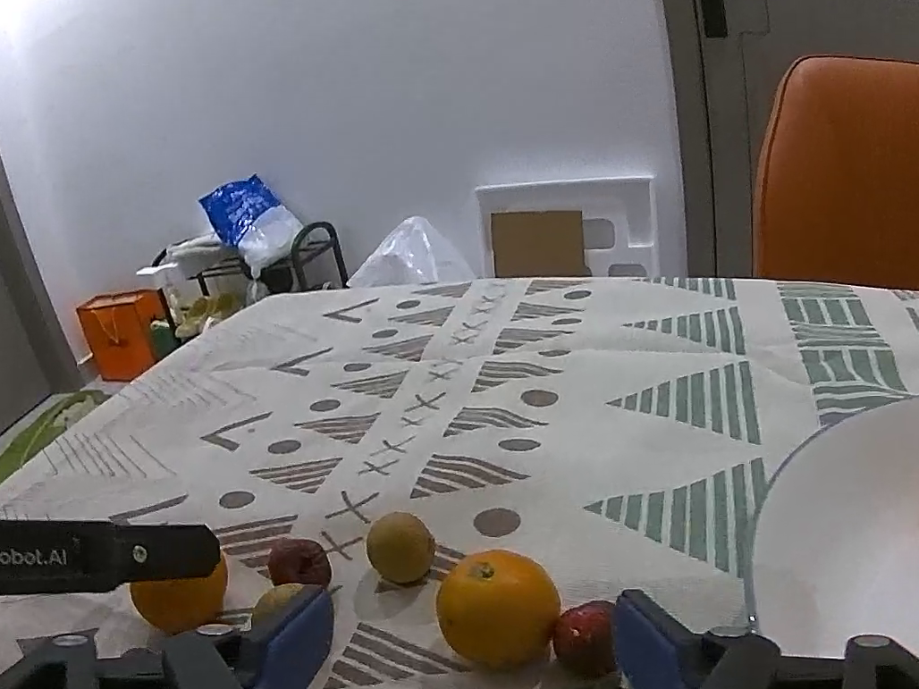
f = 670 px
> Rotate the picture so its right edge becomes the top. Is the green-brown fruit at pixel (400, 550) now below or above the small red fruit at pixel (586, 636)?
Below
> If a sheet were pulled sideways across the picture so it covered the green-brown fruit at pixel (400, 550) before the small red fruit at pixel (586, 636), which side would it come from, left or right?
Left
